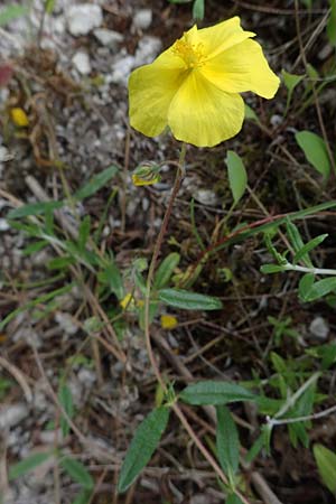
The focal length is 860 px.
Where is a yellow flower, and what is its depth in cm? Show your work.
Location: (201, 85)
Endpoints: (131, 123), (261, 52)
Size in pixels = √((261 − 131)² + (123 − 52)²) = 148 px
True size ≈ 2.5 cm
Distance from the camera = focal length × true size / size in pixels = 860 × 2.5 / 148 = 14.5 cm
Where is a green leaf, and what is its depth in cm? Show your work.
Location: (142, 446)
Endpoints: (119, 492), (164, 407)
Size in pixels = √((164 − 119)² + (492 − 407)²) = 96 px
True size ≈ 1.8 cm
Distance from the camera = focal length × true size / size in pixels = 860 × 1.8 / 96 = 16.1 cm
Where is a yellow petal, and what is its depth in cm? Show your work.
Location: (154, 92)
Endpoints: (140, 131), (170, 48)
Size in pixels = √((170 − 140)² + (131 − 48)²) = 88 px
True size ≈ 1.5 cm
Distance from the camera = focal length × true size / size in pixels = 860 × 1.5 / 88 = 14.7 cm
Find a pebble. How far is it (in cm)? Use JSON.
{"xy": [84, 18], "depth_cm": 20.9}
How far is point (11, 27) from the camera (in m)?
0.211
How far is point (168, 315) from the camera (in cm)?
19.4
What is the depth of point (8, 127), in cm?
21.0
